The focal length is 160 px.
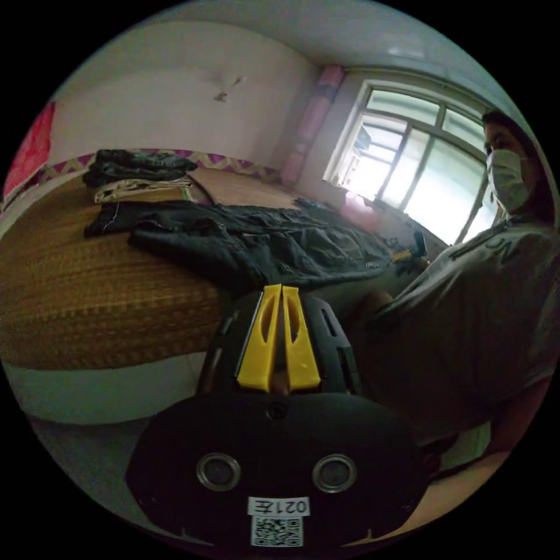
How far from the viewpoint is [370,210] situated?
4.492 feet

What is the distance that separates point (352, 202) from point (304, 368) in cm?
167.4

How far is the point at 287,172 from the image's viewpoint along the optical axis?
80.33 inches

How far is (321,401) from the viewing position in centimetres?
4.9

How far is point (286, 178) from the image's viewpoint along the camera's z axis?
6.854 feet

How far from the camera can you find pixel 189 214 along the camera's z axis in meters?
0.397

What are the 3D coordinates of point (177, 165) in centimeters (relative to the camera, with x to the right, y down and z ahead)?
(-43.6, -48.7, 47.8)

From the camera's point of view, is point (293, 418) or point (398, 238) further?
point (398, 238)

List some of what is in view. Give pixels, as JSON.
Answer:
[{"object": "mat-covered bed", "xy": [87, 303]}]

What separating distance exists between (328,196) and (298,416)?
7.479 feet

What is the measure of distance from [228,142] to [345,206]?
5.474ft

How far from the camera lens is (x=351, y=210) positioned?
139.2 cm

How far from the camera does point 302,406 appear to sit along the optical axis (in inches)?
1.88

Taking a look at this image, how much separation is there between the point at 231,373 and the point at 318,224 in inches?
31.97

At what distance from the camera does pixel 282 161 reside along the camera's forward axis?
209.4cm

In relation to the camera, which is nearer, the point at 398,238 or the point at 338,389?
the point at 338,389

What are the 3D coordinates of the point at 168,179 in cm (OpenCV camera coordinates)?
(-47.4, -43.4, 49.3)
